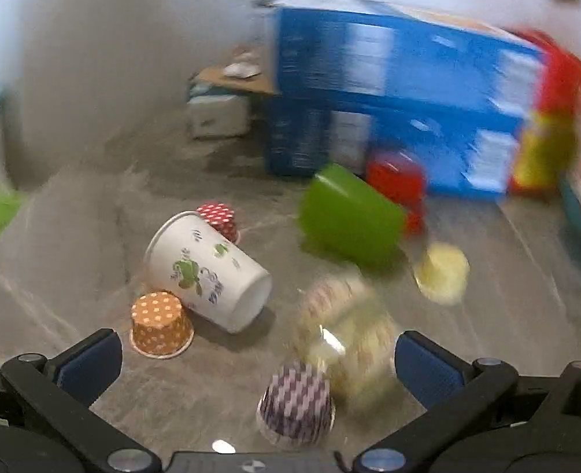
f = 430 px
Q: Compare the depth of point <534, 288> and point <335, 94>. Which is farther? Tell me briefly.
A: Looks like point <335, 94>.
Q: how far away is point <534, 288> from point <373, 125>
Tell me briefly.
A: They're about 250 millimeters apart.
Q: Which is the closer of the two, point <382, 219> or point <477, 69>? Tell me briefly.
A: The closer one is point <382, 219>.
